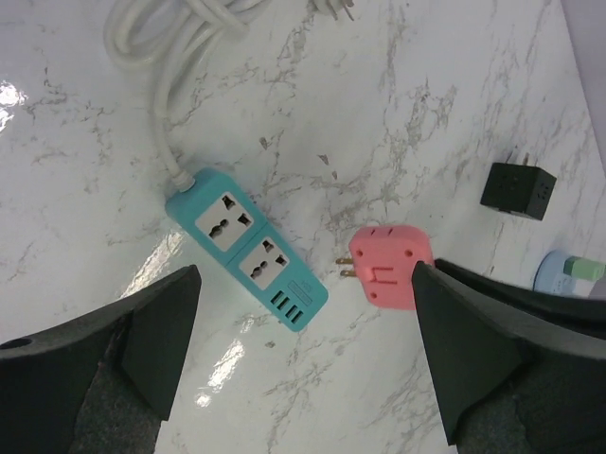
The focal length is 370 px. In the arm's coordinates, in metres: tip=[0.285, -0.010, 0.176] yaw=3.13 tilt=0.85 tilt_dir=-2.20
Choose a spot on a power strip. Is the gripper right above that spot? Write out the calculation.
Power strip: at (215, 212)
Spot straight below the gripper: (200, 220)
Offset right in the image ≈ 0.011 m
Offset up in the image ≈ 0.004 m
Image right, in the arm's axes = (cos(yaw), sin(yaw)) = (cos(3.13), sin(3.13)) = (-1.000, 0.012)
Image up, in the arm's axes = (-sin(yaw), cos(yaw)) = (-0.012, -1.000)
Move = offset right × image right + offset up × image up = 0.011 × (-1.000, 0.012) + 0.004 × (-0.012, -1.000) = (-0.011, -0.004) m
Target = tip + move = (0.285, -0.010) + (-0.011, -0.004) = (0.274, -0.014) m
Length of the move = √((-0.011)² + (-0.004)²) = 0.012 m
Lined up (within 0.02 m)? 0.012 < 0.02, so yes
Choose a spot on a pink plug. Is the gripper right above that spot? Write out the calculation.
Pink plug: at (385, 251)
Spot straight below the gripper: (200, 220)
Offset right in the image ≈ 0.104 m
Offset up in the image ≈ -0.021 m
Image right, in the arm's axes = (cos(yaw), sin(yaw)) = (cos(3.13), sin(3.13)) = (-1.000, 0.012)
Image up, in the arm's axes = (-sin(yaw), cos(yaw)) = (-0.012, -1.000)
Move = offset right × image right + offset up × image up = 0.104 × (-1.000, 0.012) + (-0.021) × (-0.012, -1.000) = (-0.104, 0.022) m
Target = tip + move = (0.285, -0.010) + (-0.104, 0.022) = (0.181, 0.012) m
Length of the move = √((-0.104)² + 0.022²) = 0.106 m
Lined up (within 0.02 m)? 0.106 ≥ 0.02, so no
